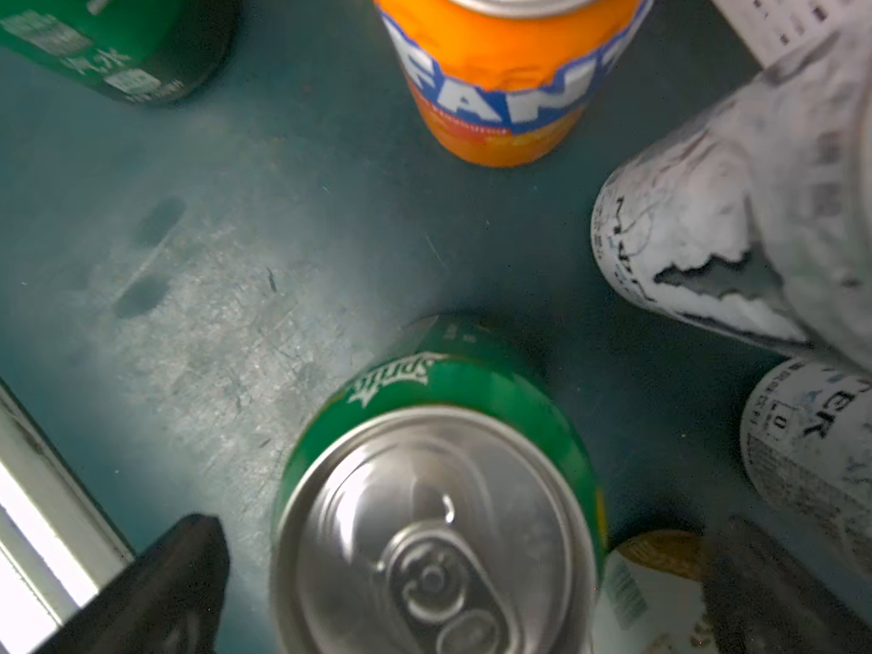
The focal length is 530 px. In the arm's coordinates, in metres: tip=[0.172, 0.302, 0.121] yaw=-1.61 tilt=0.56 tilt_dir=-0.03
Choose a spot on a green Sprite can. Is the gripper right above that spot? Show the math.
Green Sprite can: at (435, 564)
Spot straight below the gripper: (455, 551)
Error right in the picture ≈ -0.003 m
Error up in the picture ≈ 0.001 m
Picture right, in the arm's axes = (cos(yaw), sin(yaw)) = (cos(-1.61), sin(-1.61)) = (-0.039, -0.999)
Picture up, in the arm's axes = (-sin(yaw), cos(yaw)) = (0.999, -0.039)
Move = error right × picture right + error up × picture up = -0.003 × (-0.039, -0.999) + 0.001 × (0.999, -0.039) = (0.001, 0.003) m
New position = tip + move = (0.172, 0.302) + (0.001, 0.003) = (0.173, 0.305) m
Length of the move = √(0.001² + 0.003²) = 0.003 m
Lined up (within 0.02 m)? 0.003 < 0.02, so yes
